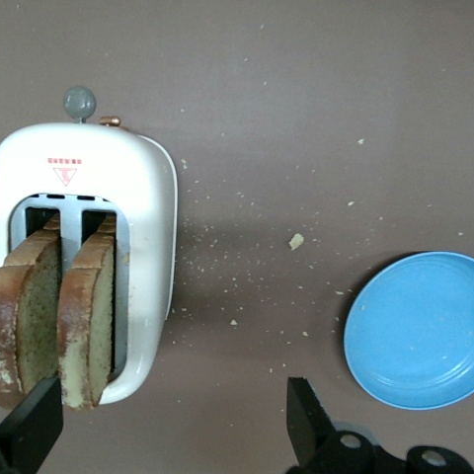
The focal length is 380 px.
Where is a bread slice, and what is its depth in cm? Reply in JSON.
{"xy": [85, 305], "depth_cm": 21.8}
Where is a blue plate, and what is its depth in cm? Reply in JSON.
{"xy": [428, 336], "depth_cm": 46.5}
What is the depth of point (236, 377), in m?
0.48
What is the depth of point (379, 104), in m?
0.42
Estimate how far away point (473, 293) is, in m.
0.45
